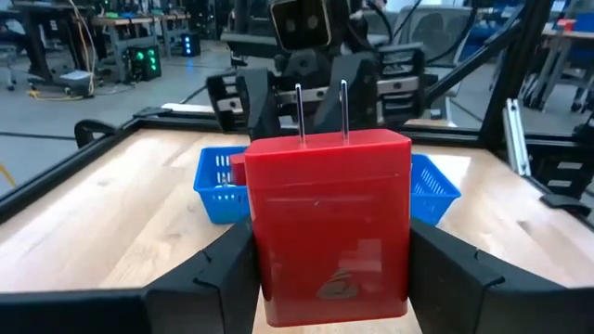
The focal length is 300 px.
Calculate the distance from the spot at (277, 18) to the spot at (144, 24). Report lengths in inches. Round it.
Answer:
About 213 inches.
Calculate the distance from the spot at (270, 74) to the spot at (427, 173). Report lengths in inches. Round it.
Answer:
About 11 inches.
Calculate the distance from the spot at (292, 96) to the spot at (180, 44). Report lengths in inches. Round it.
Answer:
About 238 inches.
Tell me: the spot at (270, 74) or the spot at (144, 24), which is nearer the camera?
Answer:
The spot at (270, 74).
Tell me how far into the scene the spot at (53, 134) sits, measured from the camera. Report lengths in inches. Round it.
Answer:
About 101 inches.
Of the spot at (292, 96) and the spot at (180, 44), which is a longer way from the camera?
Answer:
The spot at (180, 44).
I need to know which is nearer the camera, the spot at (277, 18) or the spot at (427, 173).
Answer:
The spot at (277, 18).
